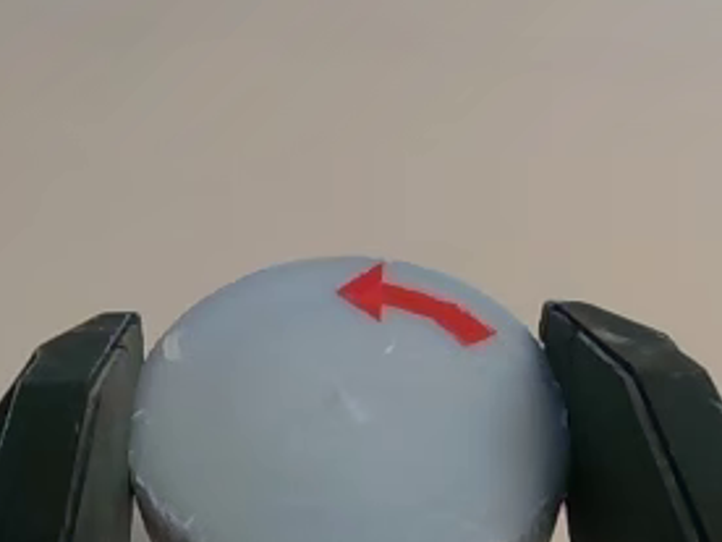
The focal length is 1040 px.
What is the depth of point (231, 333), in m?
0.124
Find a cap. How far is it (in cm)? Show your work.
Pixel: (349, 454)
Edge pixels: (132, 452), (563, 452)
Apparent size = 563 − 132 = 431 px
Real size ≈ 4.8 cm
Depth = focal length × real size / apparent size = 1040 × 4.8 / 431 = 11.6 cm
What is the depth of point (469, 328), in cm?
12.3
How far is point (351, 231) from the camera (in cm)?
27.6
